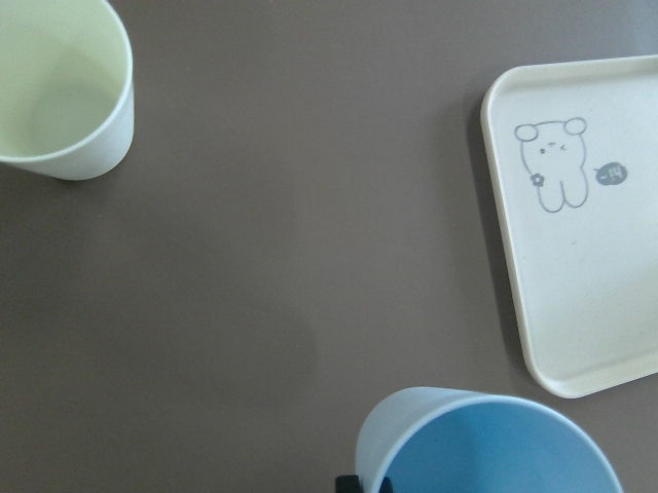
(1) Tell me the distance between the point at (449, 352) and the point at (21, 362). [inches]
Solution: 9.5 in
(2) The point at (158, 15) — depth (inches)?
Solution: 10.7 in
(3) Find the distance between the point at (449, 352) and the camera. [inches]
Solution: 11.9 in
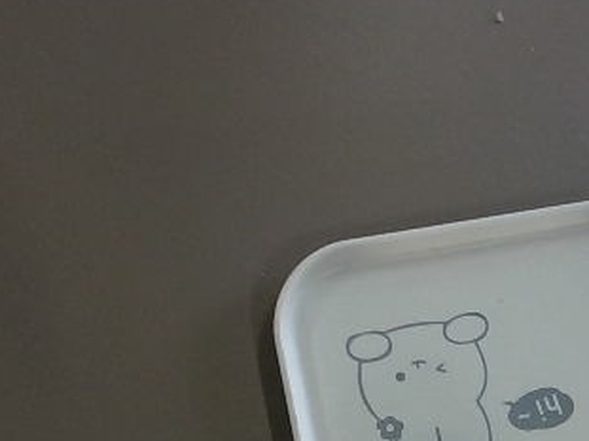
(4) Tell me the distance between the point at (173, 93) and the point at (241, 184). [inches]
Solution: 1.8 in
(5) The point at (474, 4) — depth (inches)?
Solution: 15.4 in
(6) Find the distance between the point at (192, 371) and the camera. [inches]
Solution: 13.3 in
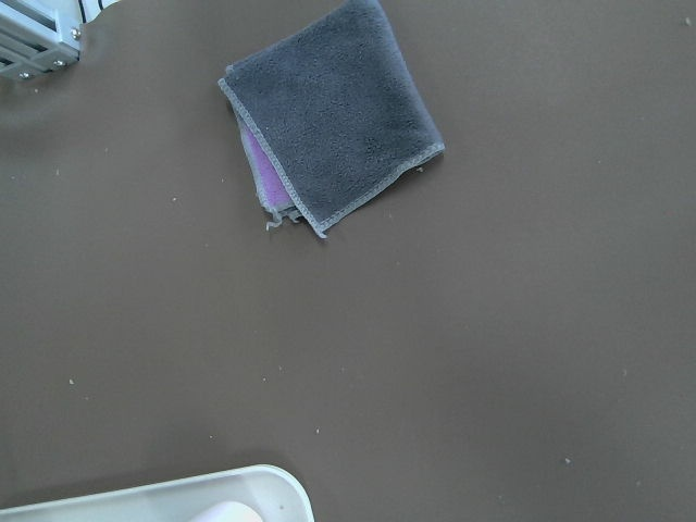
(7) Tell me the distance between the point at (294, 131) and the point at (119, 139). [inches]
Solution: 5.9 in
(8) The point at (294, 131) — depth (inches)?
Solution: 13.8 in
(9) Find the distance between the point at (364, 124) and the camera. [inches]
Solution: 13.3 in
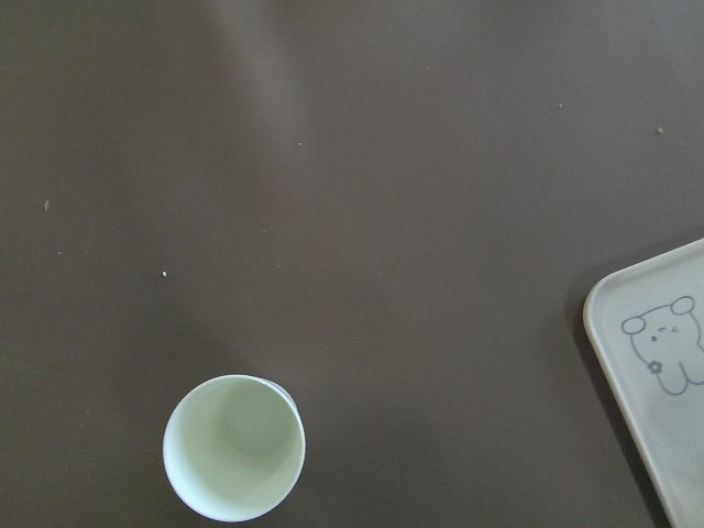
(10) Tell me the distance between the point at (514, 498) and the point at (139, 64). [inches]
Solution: 16.5 in
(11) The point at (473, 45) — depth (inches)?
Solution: 15.7 in
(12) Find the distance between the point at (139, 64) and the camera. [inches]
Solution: 15.3 in
